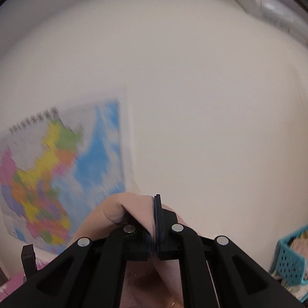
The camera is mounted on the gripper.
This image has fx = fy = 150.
Operator: What's the distance to the surface at (209, 178) from the camera position in millimeters?
Robot: 385
Operator: How far away does the surface at (267, 191) sit from the point where this was shot in millimeters?
Robot: 356
Operator: Range to the wall map at (55, 180) in millimeters?
Robot: 446
Operator: How far back from the lens is the surface at (251, 67) in millimeters?
Robot: 387
Operator: Find the depth of the surface at (64, 195). (in millimeters)
Robot: 439
Operator: what is distance of the surface at (97, 46) to the camera
(in millimeters)
Robot: 453
Operator: What distance separates the surface at (61, 173) from the camera in millimeters?
Robot: 444
